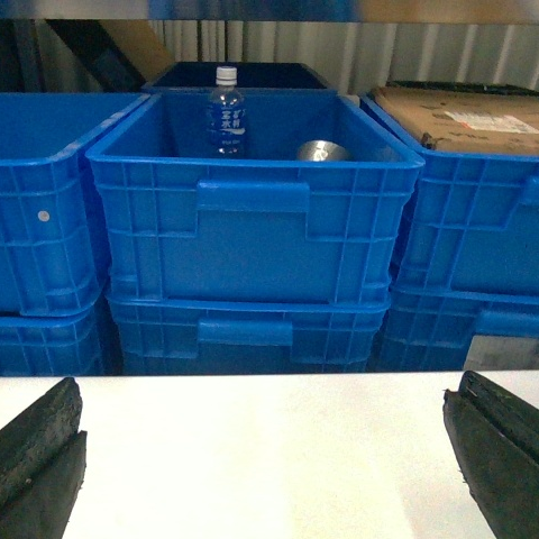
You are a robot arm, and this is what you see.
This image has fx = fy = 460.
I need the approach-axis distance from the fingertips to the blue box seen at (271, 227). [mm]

approx. 333 millimetres

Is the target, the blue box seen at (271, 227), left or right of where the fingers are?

right

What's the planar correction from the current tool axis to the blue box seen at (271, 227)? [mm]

33 millimetres to the right; 111 millimetres down

